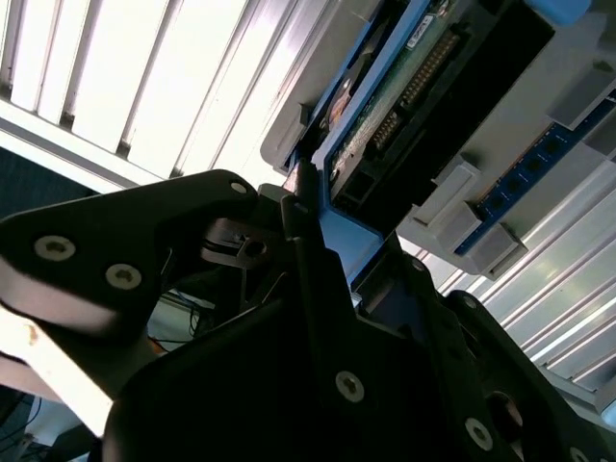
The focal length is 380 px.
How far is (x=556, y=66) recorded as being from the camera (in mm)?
229

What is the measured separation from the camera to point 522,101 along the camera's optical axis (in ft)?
0.785

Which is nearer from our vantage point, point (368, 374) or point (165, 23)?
point (368, 374)

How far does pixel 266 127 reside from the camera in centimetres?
26.0

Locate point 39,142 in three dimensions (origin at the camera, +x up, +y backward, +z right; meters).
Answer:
(0.061, -0.268, -0.190)

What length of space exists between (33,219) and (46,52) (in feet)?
0.738

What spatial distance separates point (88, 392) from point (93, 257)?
0.94 inches

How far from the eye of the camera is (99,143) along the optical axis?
26.8 cm

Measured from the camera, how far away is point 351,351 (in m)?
0.074

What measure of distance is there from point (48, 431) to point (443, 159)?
223.2 centimetres

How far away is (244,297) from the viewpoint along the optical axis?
0.105m

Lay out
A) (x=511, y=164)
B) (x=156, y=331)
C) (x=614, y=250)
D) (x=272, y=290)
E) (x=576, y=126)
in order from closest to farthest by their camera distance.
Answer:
(x=272, y=290)
(x=576, y=126)
(x=511, y=164)
(x=614, y=250)
(x=156, y=331)

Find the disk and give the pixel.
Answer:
(404, 88)

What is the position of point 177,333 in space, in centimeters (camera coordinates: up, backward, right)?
(-37.2, -134.0, -45.6)

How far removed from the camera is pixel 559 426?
85 mm

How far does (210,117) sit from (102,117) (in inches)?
2.92

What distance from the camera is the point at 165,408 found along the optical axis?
0.185 ft

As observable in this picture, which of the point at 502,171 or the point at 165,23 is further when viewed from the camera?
the point at 502,171
